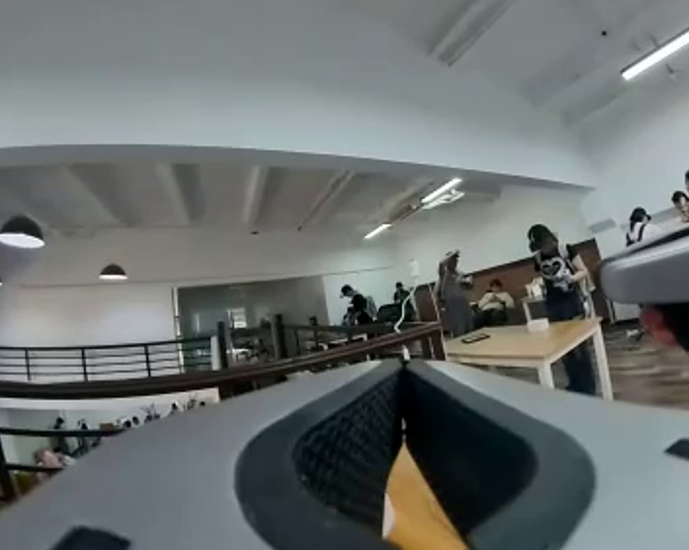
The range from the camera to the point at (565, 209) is 3.97 metres.
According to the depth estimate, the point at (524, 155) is 2.65 metres from the camera.
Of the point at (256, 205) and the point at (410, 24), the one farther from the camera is the point at (256, 205).
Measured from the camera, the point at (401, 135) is 2.04 metres away.
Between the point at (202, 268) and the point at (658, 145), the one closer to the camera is the point at (658, 145).
